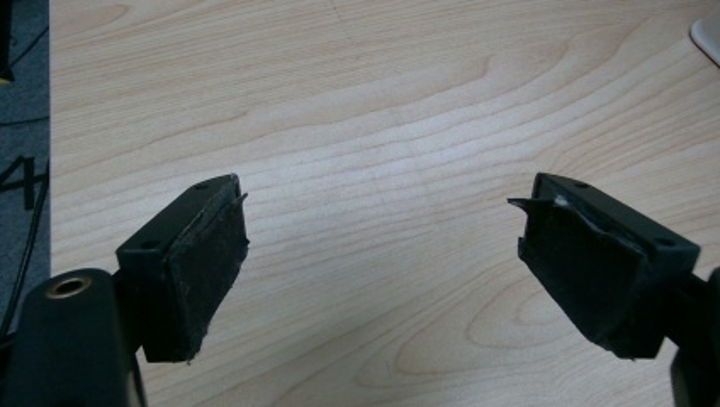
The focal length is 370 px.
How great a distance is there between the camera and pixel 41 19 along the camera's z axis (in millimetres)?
1109

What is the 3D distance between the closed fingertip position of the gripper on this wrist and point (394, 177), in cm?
6.3

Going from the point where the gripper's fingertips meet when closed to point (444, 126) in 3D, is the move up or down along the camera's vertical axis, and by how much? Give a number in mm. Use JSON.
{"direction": "up", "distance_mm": 34}

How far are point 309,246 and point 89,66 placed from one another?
151mm

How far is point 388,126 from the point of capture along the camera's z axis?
0.593 feet

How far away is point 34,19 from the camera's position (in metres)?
1.11

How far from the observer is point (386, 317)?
0.14 m

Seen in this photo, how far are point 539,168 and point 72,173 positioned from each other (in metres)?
0.21

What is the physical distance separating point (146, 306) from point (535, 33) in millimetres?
235

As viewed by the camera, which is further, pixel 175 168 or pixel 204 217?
pixel 175 168

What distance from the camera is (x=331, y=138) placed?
0.578 feet

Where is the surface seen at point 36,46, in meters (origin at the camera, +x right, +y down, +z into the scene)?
(-0.938, -0.457, 1.062)

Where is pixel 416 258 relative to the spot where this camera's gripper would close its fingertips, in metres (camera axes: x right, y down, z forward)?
(0.019, 0.027, 0.046)

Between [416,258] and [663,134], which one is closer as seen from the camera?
[416,258]

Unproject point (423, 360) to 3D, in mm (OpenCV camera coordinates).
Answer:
(24, 58, 137)

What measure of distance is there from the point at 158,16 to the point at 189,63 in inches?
1.64

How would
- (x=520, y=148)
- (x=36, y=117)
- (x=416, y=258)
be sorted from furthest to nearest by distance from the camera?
(x=36, y=117), (x=520, y=148), (x=416, y=258)

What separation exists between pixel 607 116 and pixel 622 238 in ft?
0.49

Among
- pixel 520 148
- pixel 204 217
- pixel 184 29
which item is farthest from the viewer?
pixel 184 29

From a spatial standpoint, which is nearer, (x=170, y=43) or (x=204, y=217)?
(x=204, y=217)

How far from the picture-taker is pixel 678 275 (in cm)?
6.9

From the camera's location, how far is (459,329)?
0.14 m

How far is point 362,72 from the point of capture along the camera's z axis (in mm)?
194

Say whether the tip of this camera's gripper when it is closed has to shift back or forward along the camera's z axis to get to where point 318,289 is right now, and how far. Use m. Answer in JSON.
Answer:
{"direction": "forward", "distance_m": 0.039}

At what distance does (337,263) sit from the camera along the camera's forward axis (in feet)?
0.50

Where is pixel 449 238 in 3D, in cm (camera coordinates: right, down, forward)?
(3.8, 1.5, 15.8)

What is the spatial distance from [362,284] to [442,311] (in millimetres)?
33
